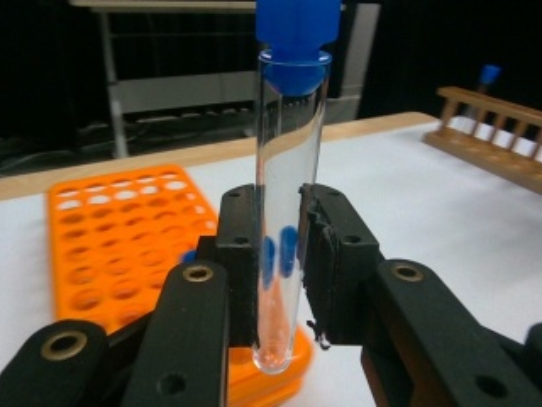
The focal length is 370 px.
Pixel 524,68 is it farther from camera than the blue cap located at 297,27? yes
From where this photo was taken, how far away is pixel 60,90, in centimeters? 144.7 cm
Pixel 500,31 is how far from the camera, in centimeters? 115.0 cm
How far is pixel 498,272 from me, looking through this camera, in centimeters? 34.8 cm
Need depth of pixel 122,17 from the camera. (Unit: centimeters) 162.2 cm
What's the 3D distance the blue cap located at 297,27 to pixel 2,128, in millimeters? 2060 mm
